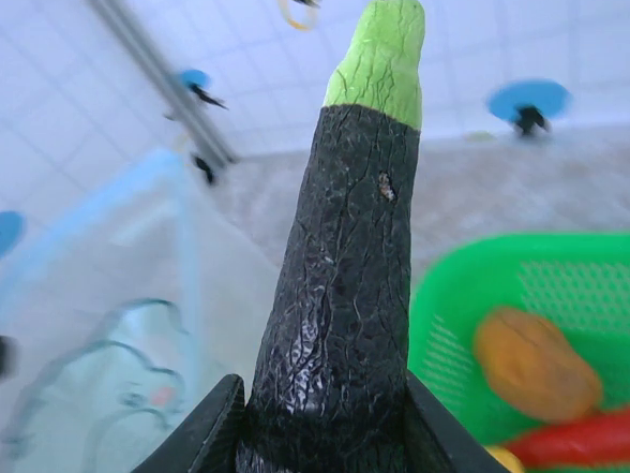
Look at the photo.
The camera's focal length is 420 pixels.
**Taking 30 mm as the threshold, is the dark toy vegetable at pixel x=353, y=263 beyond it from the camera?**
Yes.

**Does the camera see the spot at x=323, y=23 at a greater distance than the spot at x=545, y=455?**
Yes.

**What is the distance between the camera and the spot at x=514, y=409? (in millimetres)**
In camera coordinates, the spot at x=514, y=409 has a depth of 317 mm.

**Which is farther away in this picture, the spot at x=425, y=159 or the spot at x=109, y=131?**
Of the spot at x=425, y=159 and the spot at x=109, y=131, the camera is farther from the spot at x=109, y=131.

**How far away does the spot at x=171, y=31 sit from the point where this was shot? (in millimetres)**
The camera is separated from the spot at x=171, y=31 by 676 mm.

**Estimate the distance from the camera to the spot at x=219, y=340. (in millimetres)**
The estimated depth of the spot at x=219, y=340 from the camera is 522 mm.

